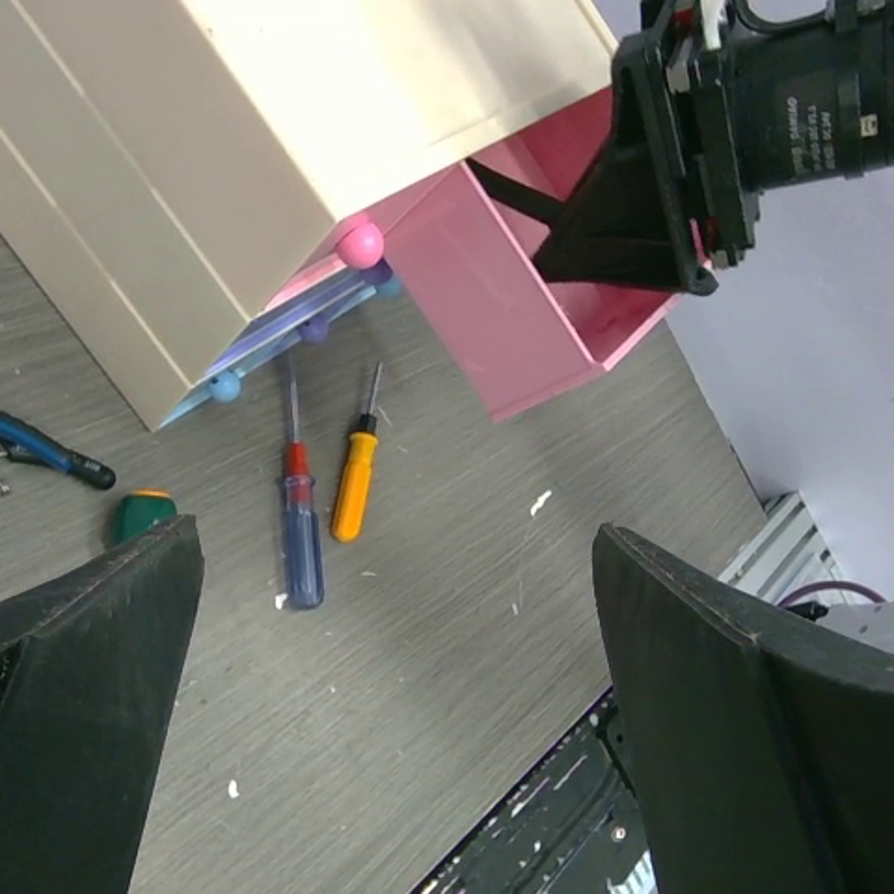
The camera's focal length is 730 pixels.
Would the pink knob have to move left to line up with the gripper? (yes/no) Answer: no
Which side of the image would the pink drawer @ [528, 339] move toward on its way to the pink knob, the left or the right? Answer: left
